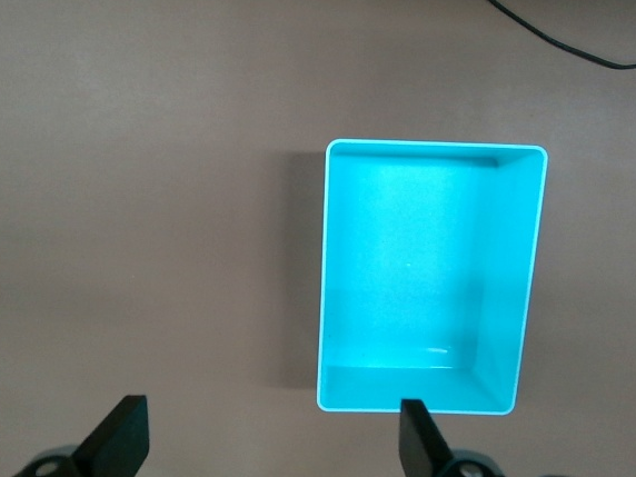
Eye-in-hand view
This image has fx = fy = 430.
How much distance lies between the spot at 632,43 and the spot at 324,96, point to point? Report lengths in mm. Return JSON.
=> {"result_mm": 389}
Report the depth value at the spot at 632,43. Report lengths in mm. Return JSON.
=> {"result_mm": 550}
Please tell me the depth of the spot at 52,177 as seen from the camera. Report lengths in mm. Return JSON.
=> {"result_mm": 550}
